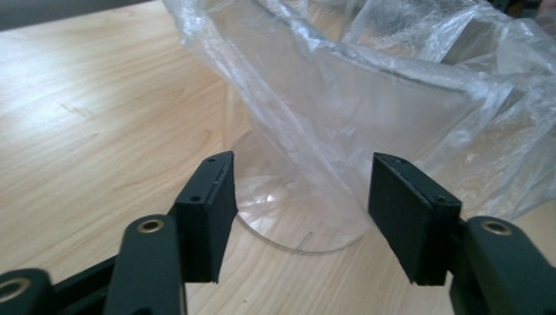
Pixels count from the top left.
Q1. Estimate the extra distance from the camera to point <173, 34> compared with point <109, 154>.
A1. about 5.6 in

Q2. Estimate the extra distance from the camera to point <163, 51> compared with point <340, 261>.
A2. about 5.0 in

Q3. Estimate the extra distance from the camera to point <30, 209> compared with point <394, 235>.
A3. about 4.0 in

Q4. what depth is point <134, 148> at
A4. about 9.5 in

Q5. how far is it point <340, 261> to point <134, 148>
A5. about 7.5 in

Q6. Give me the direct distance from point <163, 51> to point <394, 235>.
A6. about 13.6 in

